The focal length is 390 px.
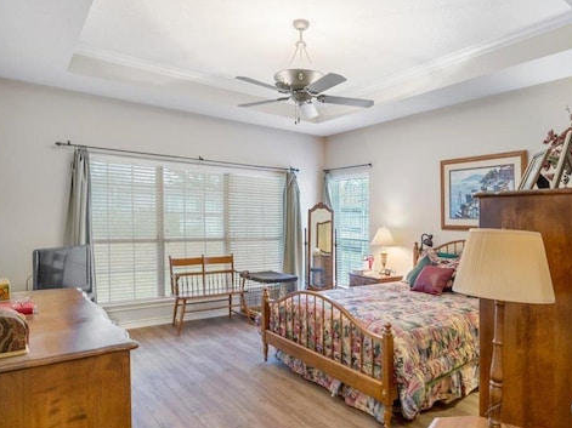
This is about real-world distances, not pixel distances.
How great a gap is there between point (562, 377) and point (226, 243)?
475 cm

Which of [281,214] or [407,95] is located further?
[281,214]

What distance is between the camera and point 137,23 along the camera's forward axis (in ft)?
11.1

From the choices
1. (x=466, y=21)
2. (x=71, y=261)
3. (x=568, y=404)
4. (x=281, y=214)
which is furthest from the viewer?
(x=281, y=214)

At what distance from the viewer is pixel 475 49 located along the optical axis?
3639 mm

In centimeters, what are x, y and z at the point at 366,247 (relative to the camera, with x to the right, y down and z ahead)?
(124, 53, 594)

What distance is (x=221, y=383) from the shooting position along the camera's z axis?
10.7ft

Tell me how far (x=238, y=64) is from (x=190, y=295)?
2.86 m

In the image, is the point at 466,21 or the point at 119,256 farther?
the point at 119,256

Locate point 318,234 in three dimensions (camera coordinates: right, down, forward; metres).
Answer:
(0.54, 0.33, 6.21)

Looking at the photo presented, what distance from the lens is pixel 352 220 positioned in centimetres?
618

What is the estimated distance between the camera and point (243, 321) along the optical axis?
5242 millimetres

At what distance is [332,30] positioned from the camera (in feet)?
11.1

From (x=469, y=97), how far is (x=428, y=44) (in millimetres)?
1055

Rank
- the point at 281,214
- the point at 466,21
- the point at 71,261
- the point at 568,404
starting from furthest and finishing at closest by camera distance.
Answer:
the point at 281,214
the point at 71,261
the point at 466,21
the point at 568,404

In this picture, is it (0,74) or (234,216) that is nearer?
(0,74)

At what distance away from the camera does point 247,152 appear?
228 inches

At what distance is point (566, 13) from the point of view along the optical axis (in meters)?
2.95

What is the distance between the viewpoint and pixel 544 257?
1.20 meters

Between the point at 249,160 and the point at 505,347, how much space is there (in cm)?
475

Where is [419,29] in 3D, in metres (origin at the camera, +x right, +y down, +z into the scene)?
(1.14, -1.56, 3.30)

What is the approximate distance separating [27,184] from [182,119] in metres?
1.89

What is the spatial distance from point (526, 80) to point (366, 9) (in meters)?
1.91
